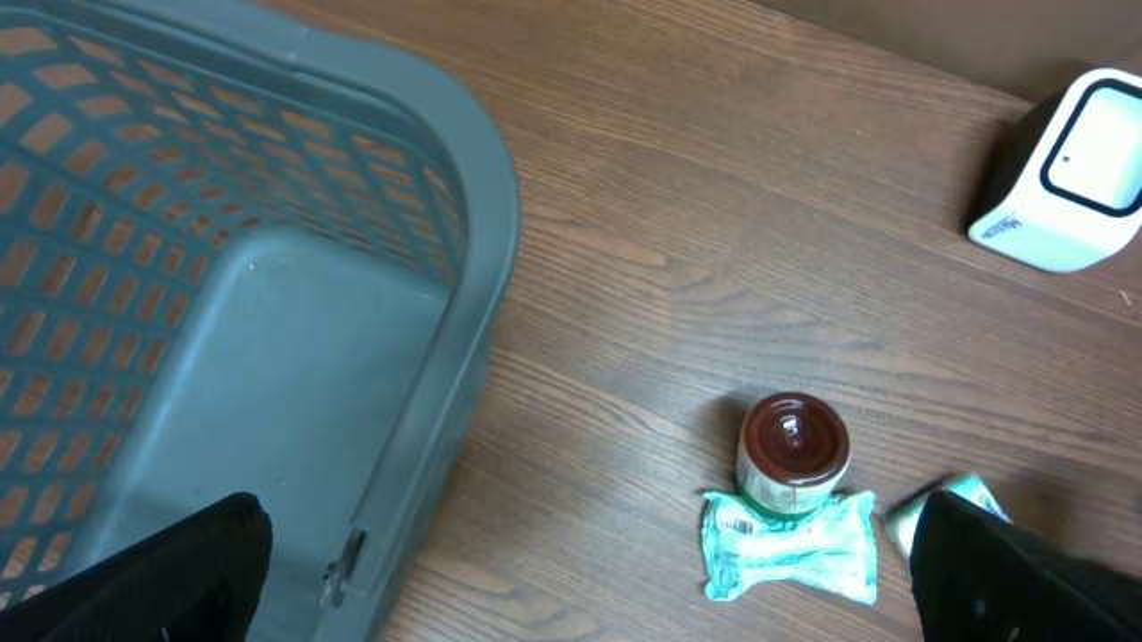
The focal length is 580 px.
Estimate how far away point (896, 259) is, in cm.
47.6
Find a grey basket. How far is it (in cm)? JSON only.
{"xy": [259, 202], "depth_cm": 41.1}
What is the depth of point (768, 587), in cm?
43.3
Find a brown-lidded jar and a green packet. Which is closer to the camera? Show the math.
Brown-lidded jar: at (794, 434), depth ≈ 36.8 cm
Green packet: at (814, 550), depth ≈ 40.9 cm
Compare the depths: 36.8 < 40.9
Closer: brown-lidded jar
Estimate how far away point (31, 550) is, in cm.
38.0
